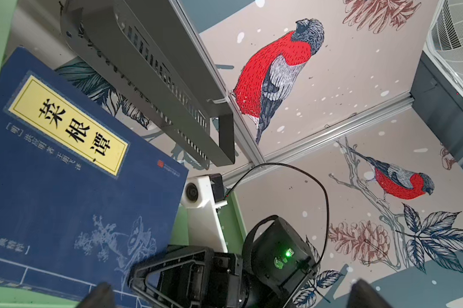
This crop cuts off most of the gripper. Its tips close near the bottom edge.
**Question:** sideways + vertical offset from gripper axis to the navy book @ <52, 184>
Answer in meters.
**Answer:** 0.129 m to the left, 0.042 m down

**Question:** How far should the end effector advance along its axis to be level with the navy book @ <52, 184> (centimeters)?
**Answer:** 10.8 cm

